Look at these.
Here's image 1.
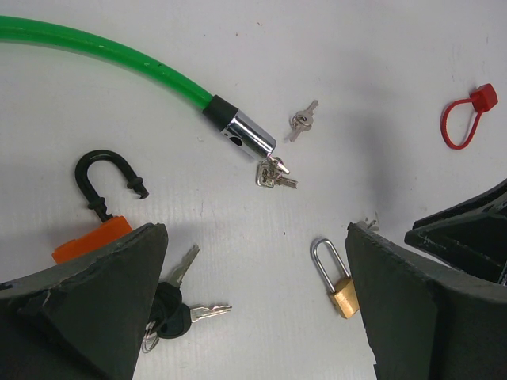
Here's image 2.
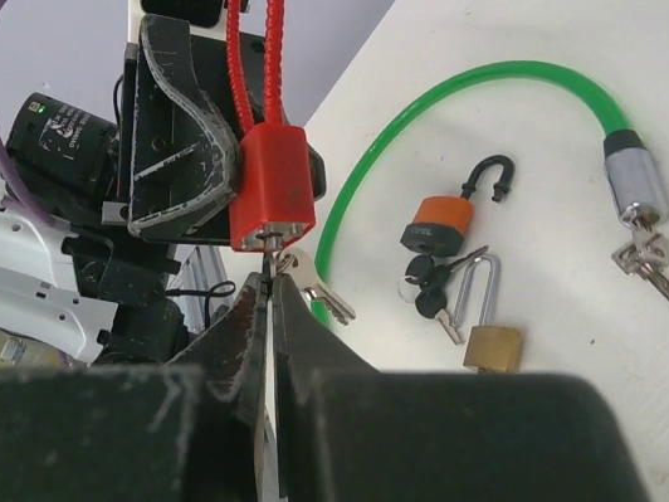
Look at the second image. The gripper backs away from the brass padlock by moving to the left.
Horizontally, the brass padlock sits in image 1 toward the right.
